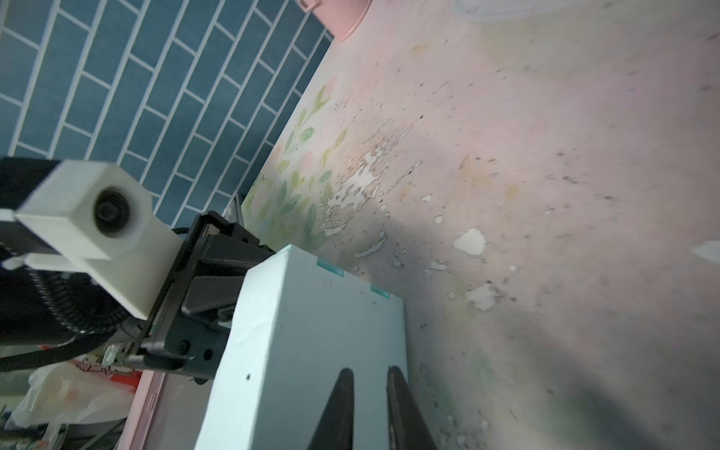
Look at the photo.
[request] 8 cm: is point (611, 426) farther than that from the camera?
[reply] yes
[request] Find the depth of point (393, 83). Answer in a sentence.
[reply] From where the picture was taken, point (393, 83) is about 30.1 cm away.
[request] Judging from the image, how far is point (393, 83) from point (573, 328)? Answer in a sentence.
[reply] Between point (393, 83) and point (573, 328), the distance is 28.4 cm.
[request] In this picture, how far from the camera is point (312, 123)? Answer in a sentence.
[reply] From the viewpoint of this photo, point (312, 123) is 43.6 cm away.
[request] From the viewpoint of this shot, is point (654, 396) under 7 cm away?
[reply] no
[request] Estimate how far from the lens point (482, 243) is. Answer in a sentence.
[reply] Seen from the camera, point (482, 243) lies at a depth of 16.9 cm.
